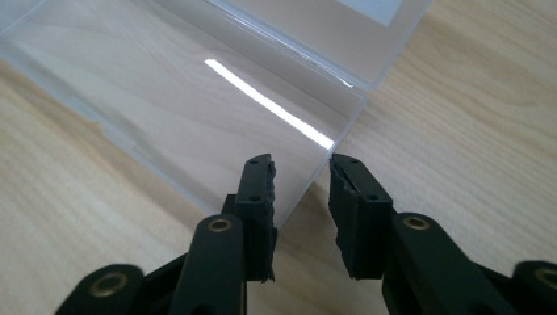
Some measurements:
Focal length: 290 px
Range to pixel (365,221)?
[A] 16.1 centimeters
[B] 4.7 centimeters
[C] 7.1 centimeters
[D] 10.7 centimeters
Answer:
C
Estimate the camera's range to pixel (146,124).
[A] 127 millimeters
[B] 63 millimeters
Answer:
A
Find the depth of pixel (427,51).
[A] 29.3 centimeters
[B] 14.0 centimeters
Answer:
B
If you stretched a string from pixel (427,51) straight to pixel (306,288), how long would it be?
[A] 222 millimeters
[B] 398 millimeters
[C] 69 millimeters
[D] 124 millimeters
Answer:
D
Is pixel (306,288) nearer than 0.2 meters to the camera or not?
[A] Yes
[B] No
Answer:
A
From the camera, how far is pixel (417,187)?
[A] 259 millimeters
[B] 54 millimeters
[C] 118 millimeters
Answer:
C
